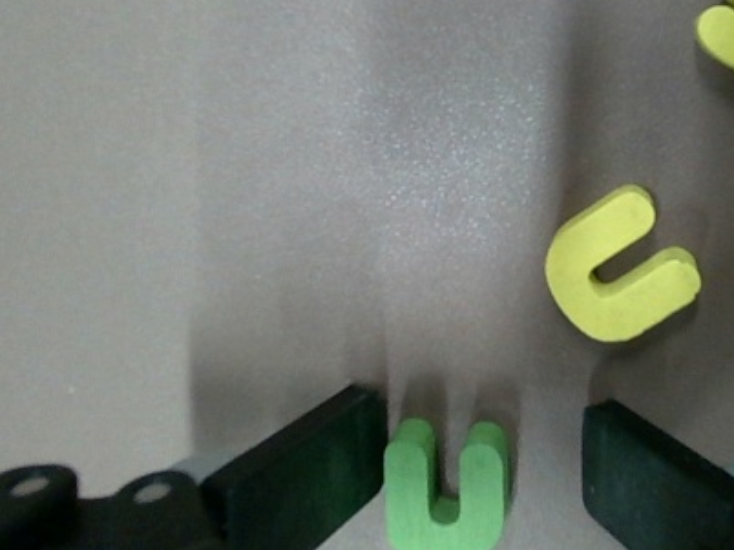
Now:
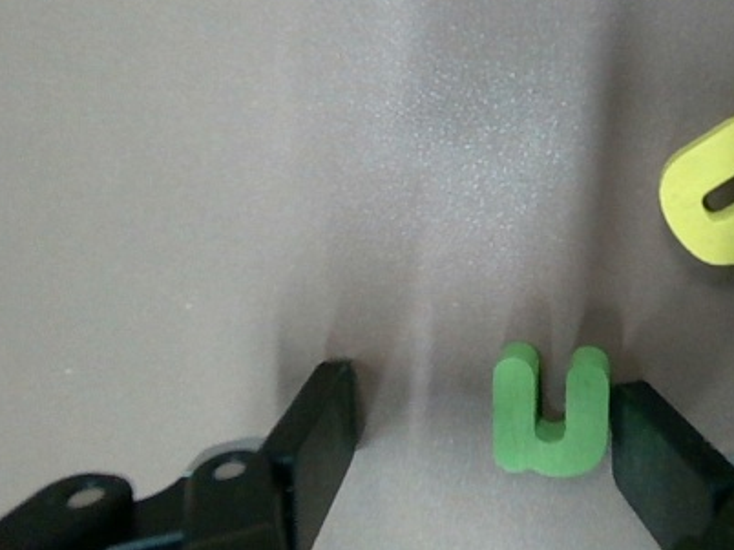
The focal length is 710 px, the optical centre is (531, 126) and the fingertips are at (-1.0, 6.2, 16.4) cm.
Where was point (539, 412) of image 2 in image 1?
[435, 492]
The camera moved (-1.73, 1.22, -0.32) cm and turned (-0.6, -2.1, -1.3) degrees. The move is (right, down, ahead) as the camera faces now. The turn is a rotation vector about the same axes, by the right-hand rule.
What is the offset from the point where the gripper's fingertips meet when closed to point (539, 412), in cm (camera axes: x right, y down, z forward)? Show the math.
Same point in image 1: (435, 492)
Lens distortion: small
Without the rotation = (435, 492) rotated by (0.6, 2.1, 1.3) degrees = (454, 479)
Parallax in x = 454 − 539 = -85 px
Pixels from centre = 454 − 531 = -77 px
Depth = (focal length × move right − pixels from centre × move ahead) ÷ parallax = (710 × (-1.73) − (-77) × (-0.32)) ÷ (-85) = (-1228.3 − 24.64) ÷ (-85) = -1252.94 ÷ (-85) = 14.7 cm
Right of the camera = (x − centre x) × depth ÷ focal length = (539 − 531) × 14.7 ÷ 710 = 0.2 cm
Down from the camera = (y − centre y) × depth ÷ focal length = (412 − 126) × 14.7 ÷ 710 = 5.9 cm
Offset = (right, down, depth) − fingertips = (0.2, 5.9, 14.7) − (-1.0, 6.2, 16.4) = (1.2, -0.3, -1.7) cm
Would closing now pinch that exact spot? yes
